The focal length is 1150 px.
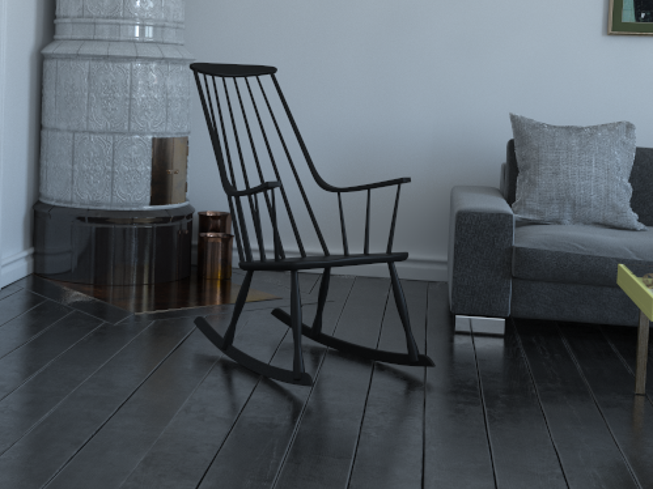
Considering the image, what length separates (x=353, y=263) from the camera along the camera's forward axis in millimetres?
3718

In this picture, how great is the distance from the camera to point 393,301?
512cm

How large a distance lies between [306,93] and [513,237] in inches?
61.5

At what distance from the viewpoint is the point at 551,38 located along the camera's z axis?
17.9ft

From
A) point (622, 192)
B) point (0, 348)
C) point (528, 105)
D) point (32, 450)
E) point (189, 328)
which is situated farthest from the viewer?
point (528, 105)

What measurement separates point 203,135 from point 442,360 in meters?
2.10

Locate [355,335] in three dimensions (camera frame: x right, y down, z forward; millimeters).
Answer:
(105, 339, 4416)

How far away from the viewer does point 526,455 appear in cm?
313

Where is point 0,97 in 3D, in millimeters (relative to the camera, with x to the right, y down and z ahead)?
(-1366, -615, 4721)

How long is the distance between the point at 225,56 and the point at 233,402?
2.59 m

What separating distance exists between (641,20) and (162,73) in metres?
2.24

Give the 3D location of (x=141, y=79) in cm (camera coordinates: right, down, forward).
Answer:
(-82, -74, 504)

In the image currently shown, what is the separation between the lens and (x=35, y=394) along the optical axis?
11.2 ft

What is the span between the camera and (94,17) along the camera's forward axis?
16.5 ft

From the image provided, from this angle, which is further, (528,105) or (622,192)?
(528,105)

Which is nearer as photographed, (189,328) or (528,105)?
(189,328)

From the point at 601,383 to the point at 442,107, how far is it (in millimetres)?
2014

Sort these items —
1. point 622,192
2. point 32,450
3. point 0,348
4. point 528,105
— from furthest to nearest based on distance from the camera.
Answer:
1. point 528,105
2. point 622,192
3. point 0,348
4. point 32,450

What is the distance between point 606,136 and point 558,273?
0.86 metres

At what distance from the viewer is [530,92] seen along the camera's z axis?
18.1 feet

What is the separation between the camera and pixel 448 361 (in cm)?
409

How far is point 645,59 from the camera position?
5.44m

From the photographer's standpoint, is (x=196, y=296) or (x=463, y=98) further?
(x=463, y=98)
